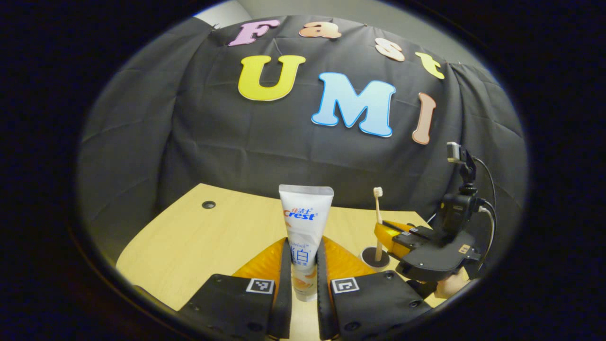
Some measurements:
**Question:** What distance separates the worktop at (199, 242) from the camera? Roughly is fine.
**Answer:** 318 mm

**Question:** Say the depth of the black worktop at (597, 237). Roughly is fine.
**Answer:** Not visible

